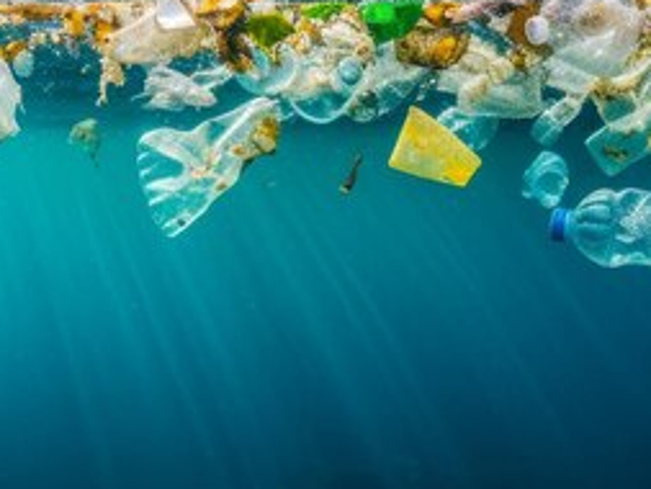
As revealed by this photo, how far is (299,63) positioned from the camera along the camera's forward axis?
1115cm

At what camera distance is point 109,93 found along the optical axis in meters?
24.4

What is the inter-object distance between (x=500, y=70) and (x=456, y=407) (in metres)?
36.8

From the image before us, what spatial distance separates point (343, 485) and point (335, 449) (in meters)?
7.00

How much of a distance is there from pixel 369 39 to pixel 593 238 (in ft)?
15.9

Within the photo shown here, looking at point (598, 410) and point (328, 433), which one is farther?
point (598, 410)

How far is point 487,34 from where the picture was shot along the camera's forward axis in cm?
1163

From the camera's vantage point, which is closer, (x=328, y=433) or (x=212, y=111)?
(x=212, y=111)

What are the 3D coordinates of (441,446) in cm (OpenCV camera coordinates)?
(427, 731, 3205)

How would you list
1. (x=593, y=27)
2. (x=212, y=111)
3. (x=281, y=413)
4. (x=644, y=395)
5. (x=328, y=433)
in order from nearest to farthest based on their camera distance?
(x=593, y=27) < (x=212, y=111) < (x=328, y=433) < (x=281, y=413) < (x=644, y=395)

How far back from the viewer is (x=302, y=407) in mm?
44679

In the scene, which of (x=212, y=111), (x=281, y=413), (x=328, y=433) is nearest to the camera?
(x=212, y=111)

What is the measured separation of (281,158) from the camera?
4248 centimetres

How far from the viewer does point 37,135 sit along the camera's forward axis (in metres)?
38.1

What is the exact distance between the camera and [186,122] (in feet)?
107

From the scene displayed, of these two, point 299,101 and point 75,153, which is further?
point 75,153

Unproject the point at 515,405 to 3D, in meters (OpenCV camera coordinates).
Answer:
(9.74, 8.22, 44.30)

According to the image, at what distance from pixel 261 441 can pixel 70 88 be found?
1611 centimetres

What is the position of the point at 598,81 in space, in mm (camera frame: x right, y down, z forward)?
(2484, -1497, 7705)

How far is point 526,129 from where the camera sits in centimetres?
2644

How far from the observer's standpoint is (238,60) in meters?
8.19

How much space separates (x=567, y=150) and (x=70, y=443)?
2112cm

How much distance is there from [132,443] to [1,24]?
76.1ft
